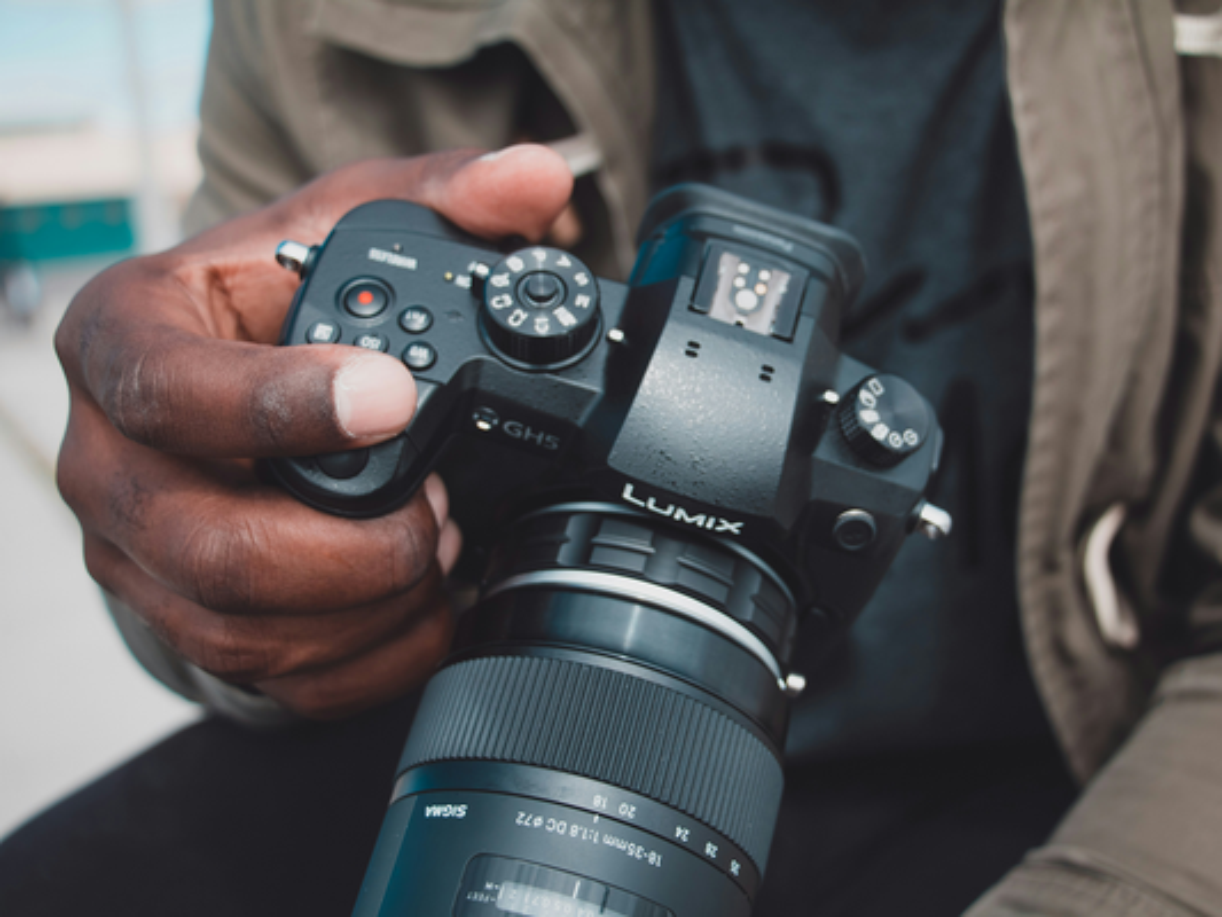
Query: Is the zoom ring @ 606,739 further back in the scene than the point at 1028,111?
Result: no
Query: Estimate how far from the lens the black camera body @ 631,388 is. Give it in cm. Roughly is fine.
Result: 22
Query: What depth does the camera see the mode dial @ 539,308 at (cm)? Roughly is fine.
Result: 23
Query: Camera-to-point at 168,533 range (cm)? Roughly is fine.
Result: 23
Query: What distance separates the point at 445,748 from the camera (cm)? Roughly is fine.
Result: 22
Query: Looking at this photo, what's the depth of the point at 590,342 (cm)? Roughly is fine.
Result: 23
